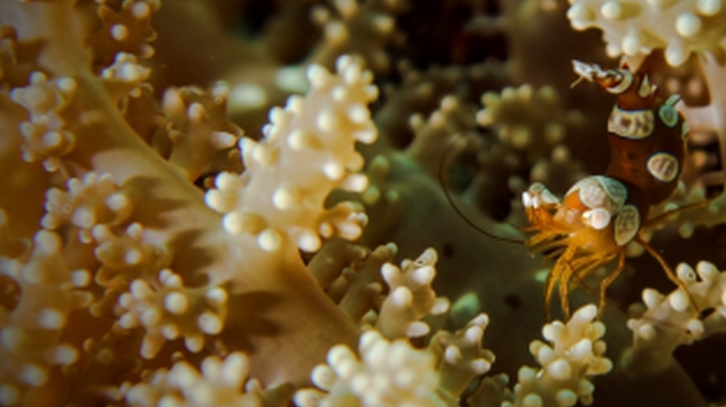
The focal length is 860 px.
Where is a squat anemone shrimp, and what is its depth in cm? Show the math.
Position in the image: (611, 193)
Endpoints: (544, 308), (671, 95)
Size in pixels = √((671 − 544)² + (308 − 95)²) = 248 px
Actual size ≈ 1.2 cm
Depth = focal length × actual size / size in pixels = 860 × 1.2 / 248 = 4.2 cm
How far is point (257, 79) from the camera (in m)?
0.043
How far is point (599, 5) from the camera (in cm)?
3.6
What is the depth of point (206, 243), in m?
0.030
